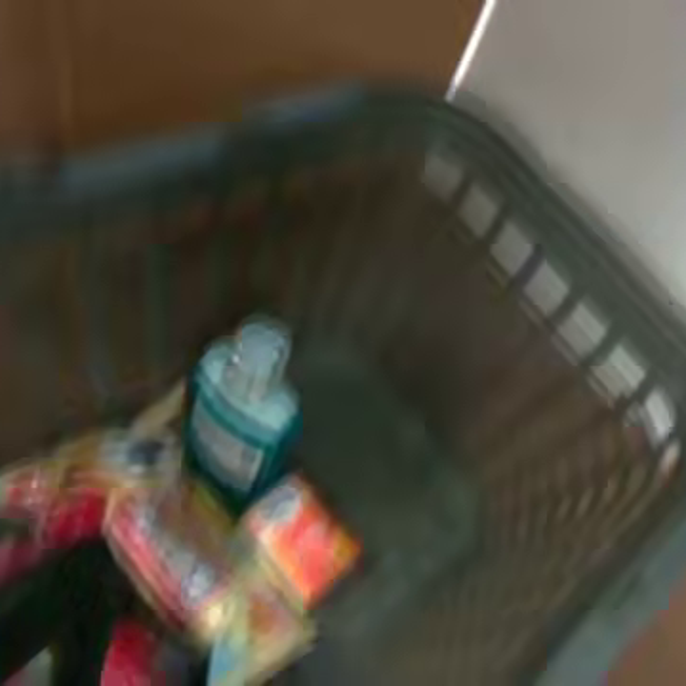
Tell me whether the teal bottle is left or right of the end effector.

Left.

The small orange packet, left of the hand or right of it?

Left.

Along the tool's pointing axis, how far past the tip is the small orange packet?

~25.5 centimetres.

